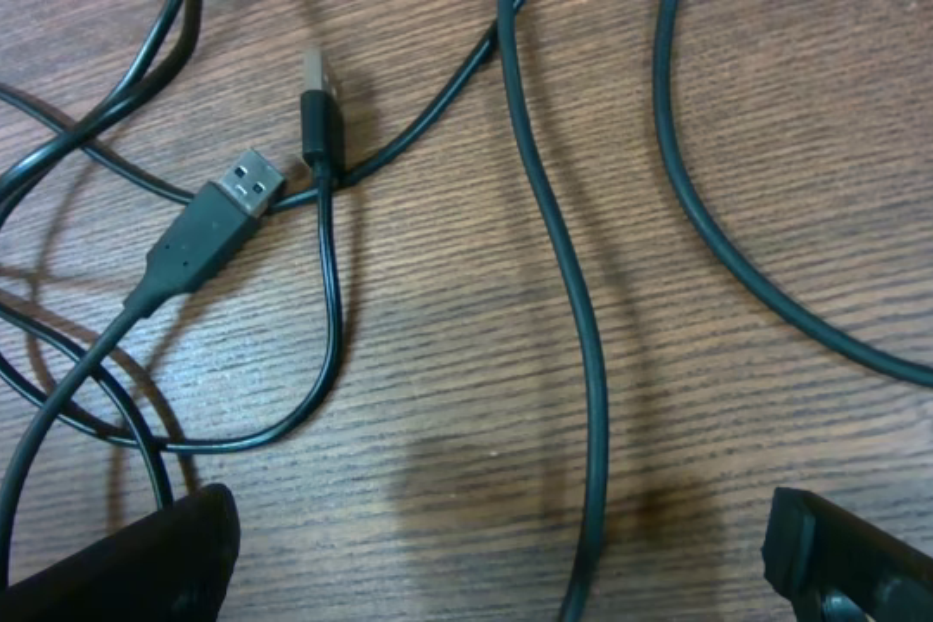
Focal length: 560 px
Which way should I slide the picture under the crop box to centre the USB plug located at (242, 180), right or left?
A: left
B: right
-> B
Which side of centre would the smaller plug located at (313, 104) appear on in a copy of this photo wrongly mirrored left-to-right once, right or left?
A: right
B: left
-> A
